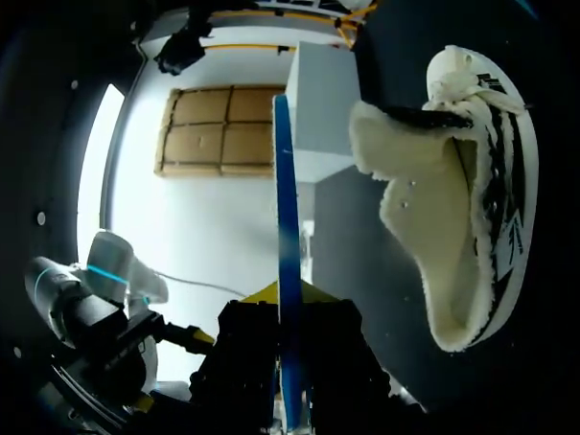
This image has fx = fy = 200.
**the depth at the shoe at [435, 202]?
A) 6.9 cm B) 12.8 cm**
B) 12.8 cm

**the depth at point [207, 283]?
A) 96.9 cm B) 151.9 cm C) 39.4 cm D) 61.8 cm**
B) 151.9 cm

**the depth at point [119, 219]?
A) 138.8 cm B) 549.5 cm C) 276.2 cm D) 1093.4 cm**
A) 138.8 cm

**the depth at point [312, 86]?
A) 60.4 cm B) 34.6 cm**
B) 34.6 cm

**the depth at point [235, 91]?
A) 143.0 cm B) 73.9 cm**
A) 143.0 cm

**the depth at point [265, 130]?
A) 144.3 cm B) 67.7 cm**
A) 144.3 cm

